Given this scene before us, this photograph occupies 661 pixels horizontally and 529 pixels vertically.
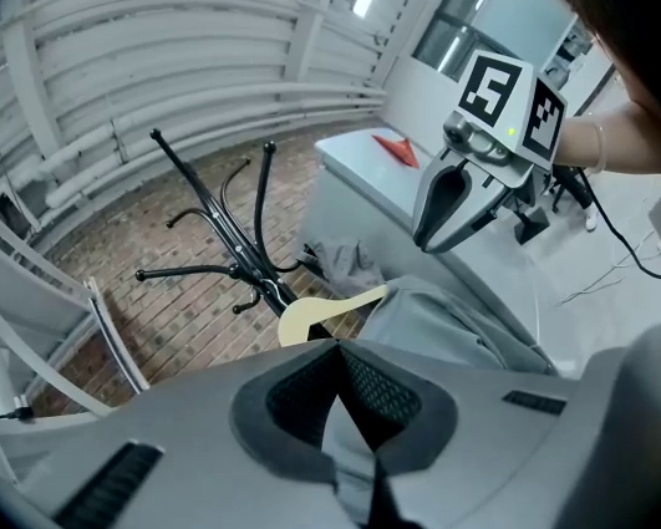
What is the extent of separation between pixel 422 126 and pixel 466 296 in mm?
3215

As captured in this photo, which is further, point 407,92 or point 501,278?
point 407,92

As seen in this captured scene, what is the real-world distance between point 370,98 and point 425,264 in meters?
2.926

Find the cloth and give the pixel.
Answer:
[351,442]

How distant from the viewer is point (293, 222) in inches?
41.76

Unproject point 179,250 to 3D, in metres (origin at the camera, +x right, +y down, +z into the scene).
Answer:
(-0.725, -0.054, 0.767)

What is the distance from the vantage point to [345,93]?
1707 millimetres

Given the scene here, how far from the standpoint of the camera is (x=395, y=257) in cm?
50.1

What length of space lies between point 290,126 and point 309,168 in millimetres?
681

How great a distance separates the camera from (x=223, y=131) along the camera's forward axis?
3.283 ft

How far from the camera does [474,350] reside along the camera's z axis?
0.294 meters

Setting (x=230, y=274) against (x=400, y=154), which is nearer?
(x=230, y=274)

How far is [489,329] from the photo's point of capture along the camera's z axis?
13.00 inches

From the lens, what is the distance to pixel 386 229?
0.460 metres

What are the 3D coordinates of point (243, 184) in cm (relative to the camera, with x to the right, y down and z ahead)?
(-56.1, -50.1, 107.4)

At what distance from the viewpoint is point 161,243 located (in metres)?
0.743

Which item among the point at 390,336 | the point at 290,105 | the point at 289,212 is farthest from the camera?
the point at 290,105

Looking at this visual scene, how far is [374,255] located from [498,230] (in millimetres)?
503
